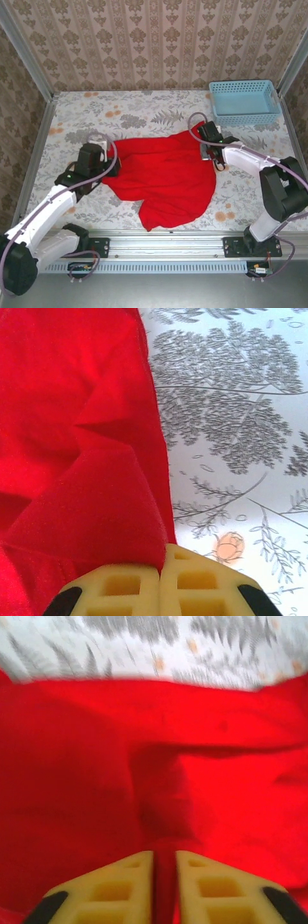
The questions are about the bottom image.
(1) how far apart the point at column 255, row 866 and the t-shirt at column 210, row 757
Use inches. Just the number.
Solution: 4.7
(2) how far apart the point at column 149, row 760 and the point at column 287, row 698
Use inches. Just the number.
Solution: 8.8
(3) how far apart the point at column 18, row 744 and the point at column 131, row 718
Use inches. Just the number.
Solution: 4.0
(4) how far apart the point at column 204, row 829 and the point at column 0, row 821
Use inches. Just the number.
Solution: 6.6
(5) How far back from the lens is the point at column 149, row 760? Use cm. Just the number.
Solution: 23.9
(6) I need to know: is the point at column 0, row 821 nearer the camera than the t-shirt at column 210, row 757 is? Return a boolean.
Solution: true
